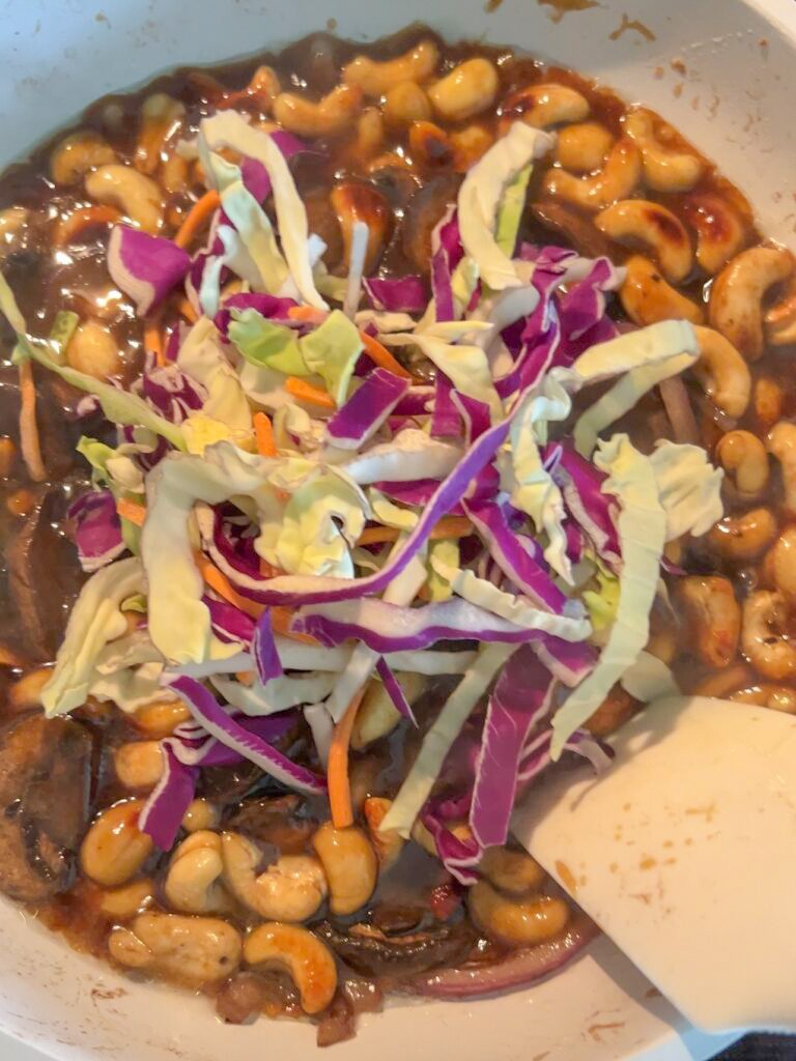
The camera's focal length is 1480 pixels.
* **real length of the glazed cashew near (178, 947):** 26 mm
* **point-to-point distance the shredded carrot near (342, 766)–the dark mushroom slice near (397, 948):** 39 mm
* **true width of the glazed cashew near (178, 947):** 13 mm
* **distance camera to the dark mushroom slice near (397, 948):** 295 mm
